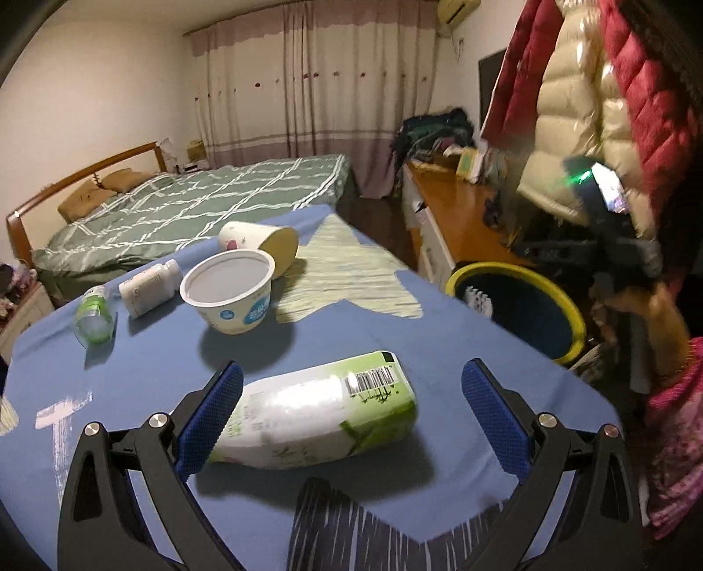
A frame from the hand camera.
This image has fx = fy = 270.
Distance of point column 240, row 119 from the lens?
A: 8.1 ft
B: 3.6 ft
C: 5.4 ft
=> A
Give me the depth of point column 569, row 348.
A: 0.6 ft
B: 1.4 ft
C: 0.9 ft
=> C
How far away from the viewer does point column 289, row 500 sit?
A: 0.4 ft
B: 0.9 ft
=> A
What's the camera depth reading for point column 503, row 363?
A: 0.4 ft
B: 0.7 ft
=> B
